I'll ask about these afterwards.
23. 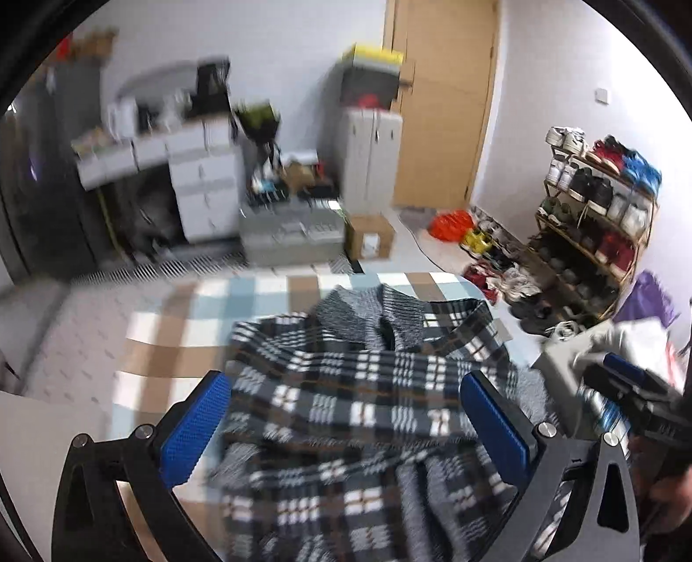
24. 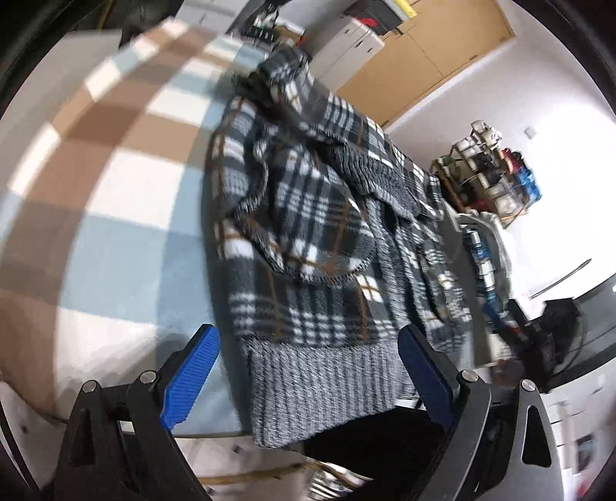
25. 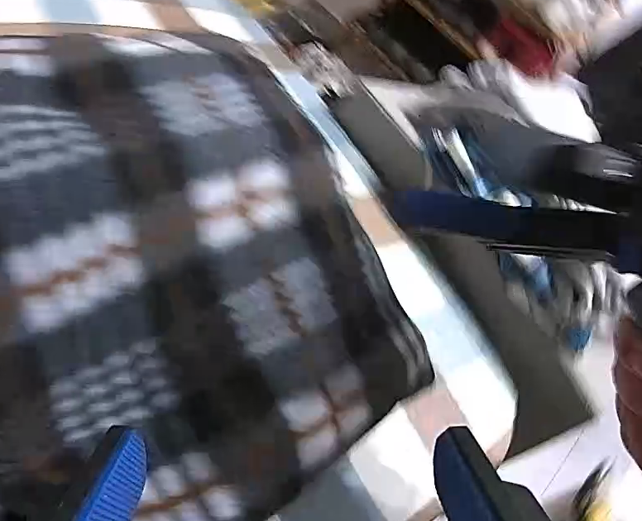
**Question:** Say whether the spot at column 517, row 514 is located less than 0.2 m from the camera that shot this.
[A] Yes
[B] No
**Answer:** A

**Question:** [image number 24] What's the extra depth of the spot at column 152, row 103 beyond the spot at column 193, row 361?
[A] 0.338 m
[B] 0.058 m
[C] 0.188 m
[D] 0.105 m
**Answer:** B

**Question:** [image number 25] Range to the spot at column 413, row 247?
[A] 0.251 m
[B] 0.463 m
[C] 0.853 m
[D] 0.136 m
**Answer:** B

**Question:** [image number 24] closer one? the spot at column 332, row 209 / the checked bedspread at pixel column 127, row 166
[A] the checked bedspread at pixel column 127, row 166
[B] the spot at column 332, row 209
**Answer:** A

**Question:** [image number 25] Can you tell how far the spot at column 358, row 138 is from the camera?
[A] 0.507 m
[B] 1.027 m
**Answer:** A

